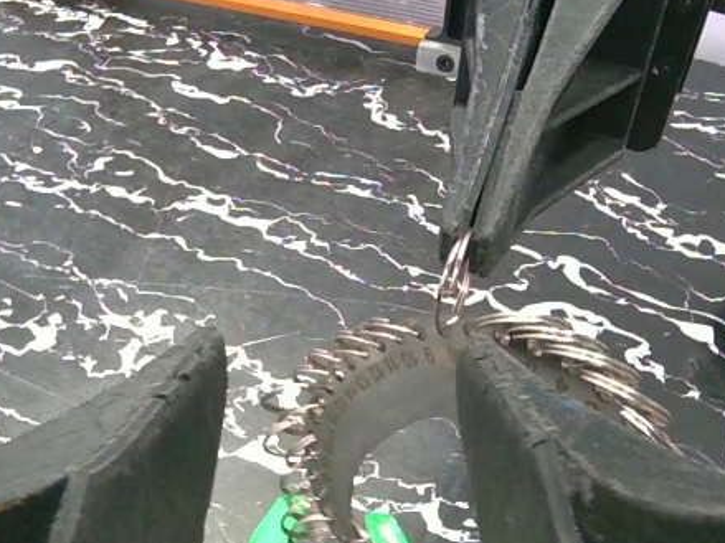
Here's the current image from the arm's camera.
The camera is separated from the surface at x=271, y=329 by 37cm.
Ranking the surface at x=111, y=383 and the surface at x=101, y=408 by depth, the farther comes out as the surface at x=111, y=383.
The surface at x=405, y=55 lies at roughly 59cm from the camera.
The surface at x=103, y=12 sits 63cm from the camera.
